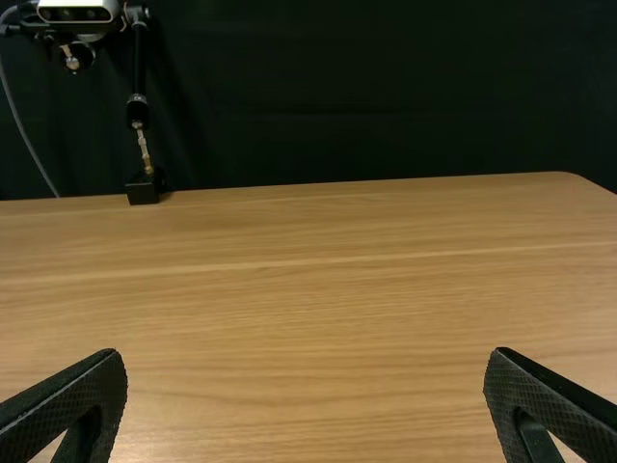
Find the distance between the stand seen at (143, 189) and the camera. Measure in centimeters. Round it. Around 57 centimeters.
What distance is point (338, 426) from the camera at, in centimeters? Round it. Around 25 centimeters.
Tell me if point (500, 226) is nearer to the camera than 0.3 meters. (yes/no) No.
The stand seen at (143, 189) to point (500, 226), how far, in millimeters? Around 514 millimeters.
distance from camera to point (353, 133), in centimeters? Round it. Around 70 centimeters.
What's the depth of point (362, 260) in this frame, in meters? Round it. Around 0.42 meters.
